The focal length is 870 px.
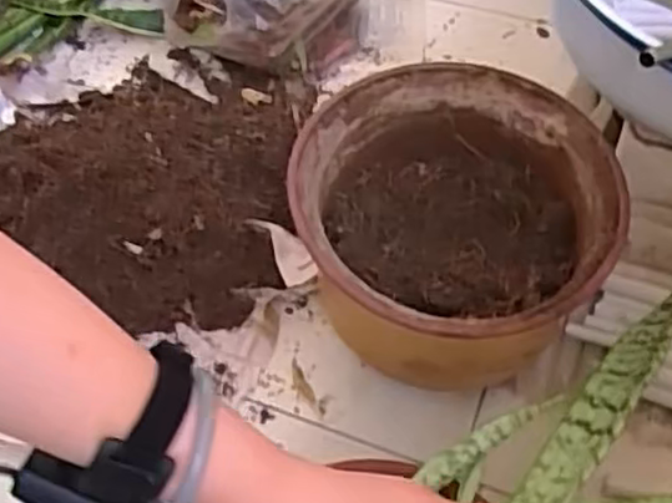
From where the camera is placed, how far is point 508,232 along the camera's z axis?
2.429ft

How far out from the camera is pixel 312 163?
2.344ft

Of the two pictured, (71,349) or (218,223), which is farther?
(218,223)

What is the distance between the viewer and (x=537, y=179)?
0.76 m

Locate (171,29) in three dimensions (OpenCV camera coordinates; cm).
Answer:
(-18.9, -25.6, 98.9)

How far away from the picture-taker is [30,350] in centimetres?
35.7

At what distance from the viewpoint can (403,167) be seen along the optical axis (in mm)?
798

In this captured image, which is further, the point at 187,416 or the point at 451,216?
the point at 451,216

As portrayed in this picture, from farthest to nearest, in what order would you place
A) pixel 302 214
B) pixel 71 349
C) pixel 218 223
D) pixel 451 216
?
pixel 218 223, pixel 451 216, pixel 302 214, pixel 71 349

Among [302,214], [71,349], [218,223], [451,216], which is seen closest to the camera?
[71,349]

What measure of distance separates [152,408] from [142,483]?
3.4cm

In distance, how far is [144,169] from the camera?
0.87 meters

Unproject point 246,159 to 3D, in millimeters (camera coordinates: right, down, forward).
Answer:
(-95, -97, 914)

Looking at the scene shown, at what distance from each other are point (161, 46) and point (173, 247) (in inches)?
12.47

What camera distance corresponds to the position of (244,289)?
33.10 inches

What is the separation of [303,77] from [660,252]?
45.0 cm

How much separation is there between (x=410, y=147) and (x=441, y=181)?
43 millimetres

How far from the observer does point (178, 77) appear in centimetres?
101.9

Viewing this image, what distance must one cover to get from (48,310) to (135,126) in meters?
0.58

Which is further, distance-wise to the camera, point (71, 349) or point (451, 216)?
point (451, 216)

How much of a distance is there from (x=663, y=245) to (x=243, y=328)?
39.2cm

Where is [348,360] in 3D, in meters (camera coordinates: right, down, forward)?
(0.011, 0.100, 0.814)

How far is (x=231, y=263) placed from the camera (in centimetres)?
87.2
